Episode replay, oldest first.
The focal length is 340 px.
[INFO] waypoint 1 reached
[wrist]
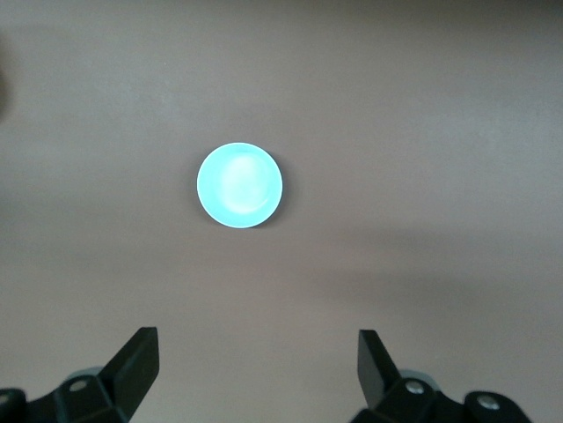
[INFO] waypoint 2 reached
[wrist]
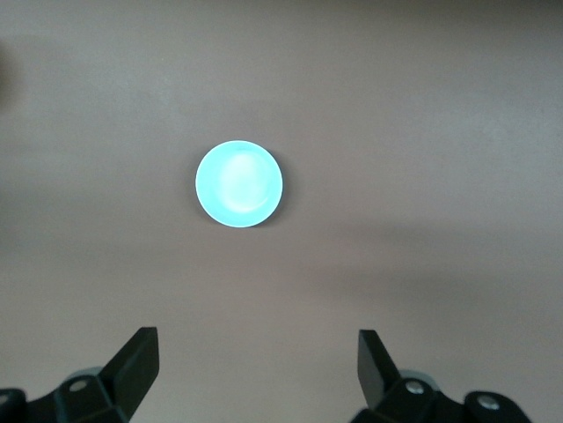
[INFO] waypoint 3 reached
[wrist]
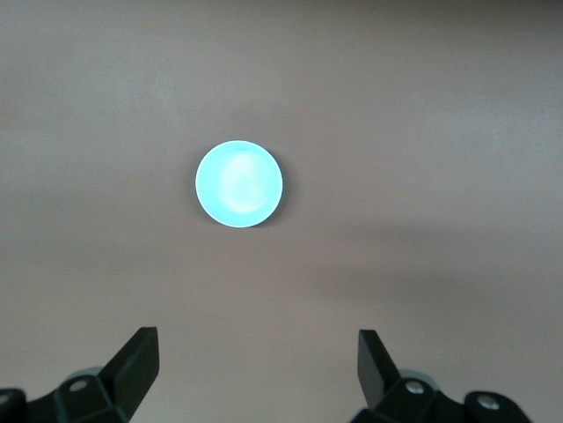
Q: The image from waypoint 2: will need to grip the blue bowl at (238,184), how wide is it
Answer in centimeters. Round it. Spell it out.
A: Twelve centimetres.
